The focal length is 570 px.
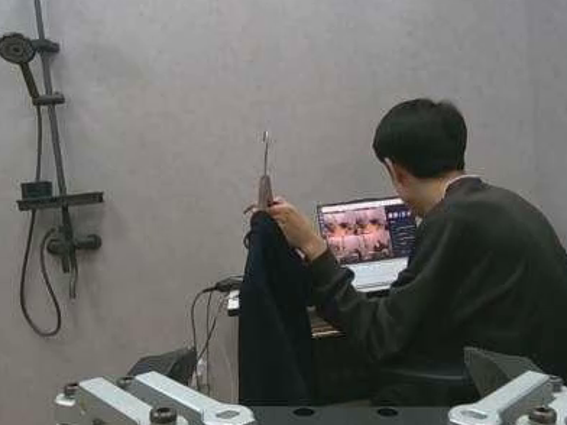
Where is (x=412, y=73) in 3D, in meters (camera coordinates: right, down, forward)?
(0.509, -0.547, 2.213)

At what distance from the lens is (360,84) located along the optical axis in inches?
86.71

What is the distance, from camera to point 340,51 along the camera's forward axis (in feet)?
7.192

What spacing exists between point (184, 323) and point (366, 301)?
4.094 ft

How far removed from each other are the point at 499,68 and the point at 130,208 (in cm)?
154.6

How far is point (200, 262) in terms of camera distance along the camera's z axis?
7.217ft

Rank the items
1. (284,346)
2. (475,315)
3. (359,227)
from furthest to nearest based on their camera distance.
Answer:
(359,227) > (475,315) > (284,346)

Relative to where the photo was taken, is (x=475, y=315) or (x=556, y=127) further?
(x=556, y=127)

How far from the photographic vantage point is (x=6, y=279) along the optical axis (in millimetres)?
2158

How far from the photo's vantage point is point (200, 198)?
7.179ft

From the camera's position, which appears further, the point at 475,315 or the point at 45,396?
the point at 45,396

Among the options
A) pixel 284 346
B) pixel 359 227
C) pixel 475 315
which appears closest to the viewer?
pixel 284 346

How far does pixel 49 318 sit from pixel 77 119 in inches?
30.10

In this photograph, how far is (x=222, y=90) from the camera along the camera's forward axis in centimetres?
217.3

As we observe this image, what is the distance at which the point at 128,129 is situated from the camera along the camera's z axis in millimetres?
2160

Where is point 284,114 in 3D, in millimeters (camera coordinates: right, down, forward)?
(5, -375, 2191)

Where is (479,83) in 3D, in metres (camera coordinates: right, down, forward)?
(0.780, -0.514, 2.230)

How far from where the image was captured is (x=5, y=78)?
2124 mm

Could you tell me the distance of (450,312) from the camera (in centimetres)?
108.4

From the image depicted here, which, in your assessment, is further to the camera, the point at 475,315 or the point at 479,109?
the point at 479,109

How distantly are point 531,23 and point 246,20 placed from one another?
1.108m

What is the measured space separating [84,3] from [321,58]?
0.901 meters

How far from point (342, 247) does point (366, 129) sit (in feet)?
1.654
